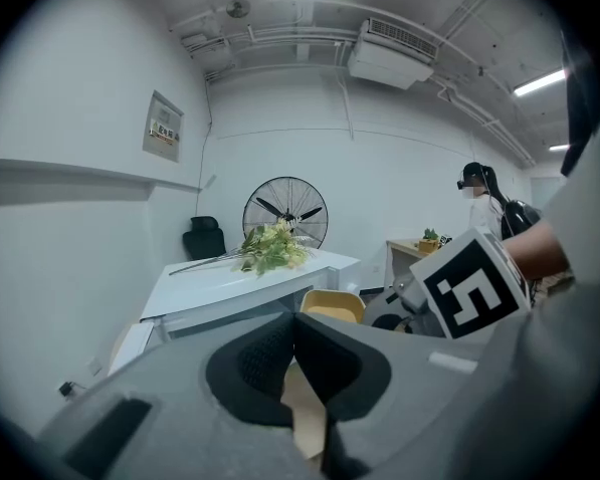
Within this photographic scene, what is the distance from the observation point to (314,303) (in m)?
0.297

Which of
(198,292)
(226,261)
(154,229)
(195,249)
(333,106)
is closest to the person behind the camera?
(198,292)

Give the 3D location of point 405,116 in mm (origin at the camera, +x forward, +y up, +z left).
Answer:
(1569, 1758, -1534)

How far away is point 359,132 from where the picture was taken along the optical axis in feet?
5.267

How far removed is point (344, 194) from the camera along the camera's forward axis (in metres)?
1.730

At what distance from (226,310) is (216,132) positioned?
85.68 inches

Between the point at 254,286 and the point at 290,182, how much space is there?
1.142m

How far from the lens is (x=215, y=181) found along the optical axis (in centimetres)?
161.1

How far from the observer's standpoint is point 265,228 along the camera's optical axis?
1.213 feet

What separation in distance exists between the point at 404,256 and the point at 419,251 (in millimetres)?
485

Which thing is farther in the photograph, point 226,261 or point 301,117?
point 301,117

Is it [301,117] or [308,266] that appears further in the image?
[301,117]

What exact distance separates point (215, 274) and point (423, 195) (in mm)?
2538

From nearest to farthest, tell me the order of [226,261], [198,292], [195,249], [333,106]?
1. [198,292]
2. [226,261]
3. [195,249]
4. [333,106]

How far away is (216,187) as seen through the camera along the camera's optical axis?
1622mm

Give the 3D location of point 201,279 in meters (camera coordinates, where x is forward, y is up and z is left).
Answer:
(0.262, -0.079, 0.194)

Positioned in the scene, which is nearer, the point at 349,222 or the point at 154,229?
the point at 154,229

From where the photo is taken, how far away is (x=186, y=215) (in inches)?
53.01

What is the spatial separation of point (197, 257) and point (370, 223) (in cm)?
201.1

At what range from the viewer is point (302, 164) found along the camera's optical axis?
1.648m

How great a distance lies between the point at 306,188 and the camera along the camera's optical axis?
1.298 meters

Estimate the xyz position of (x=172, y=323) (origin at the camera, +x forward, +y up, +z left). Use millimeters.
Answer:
(158, -119, 178)

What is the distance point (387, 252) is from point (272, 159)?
73.57 inches
